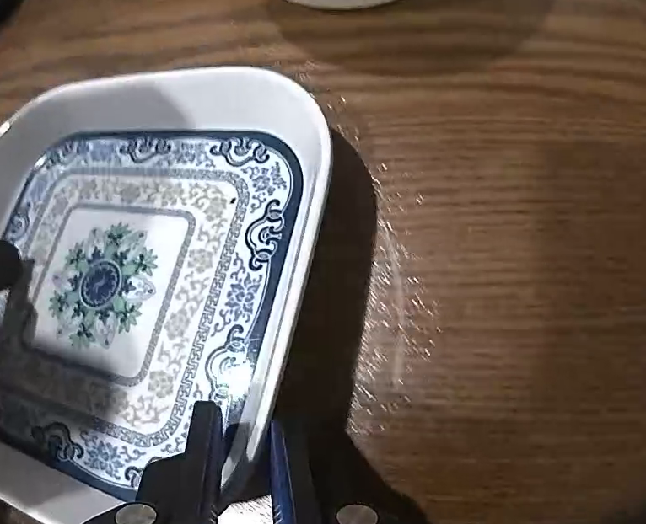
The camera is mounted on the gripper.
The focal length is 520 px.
sensor-to-point at <316, 158> distance ... 14.0 centimeters
camera range to the point at <55, 49> ... 22.0 centimeters
the point at <266, 285>/the point at <28, 237> closer to camera ... the point at <266, 285>
distance from camera to the point at <547, 221> ... 14.2 centimeters
measured distance the point at <28, 237> to the point at <547, 221> ... 17.8 centimeters
lens-to-point at <11, 255> distance ... 16.2 centimeters
the point at <109, 393> depth from viewpoint ... 14.4 centimeters
